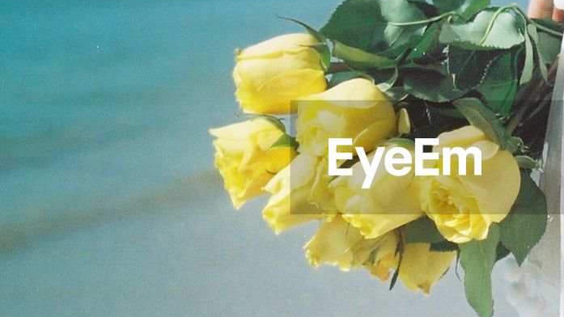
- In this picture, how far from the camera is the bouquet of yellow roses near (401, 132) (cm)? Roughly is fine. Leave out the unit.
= 119
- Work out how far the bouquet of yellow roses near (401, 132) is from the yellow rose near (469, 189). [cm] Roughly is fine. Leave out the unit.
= 8
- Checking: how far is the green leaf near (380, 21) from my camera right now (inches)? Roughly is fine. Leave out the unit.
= 48
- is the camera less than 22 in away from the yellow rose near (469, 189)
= No
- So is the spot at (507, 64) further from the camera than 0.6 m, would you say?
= Yes
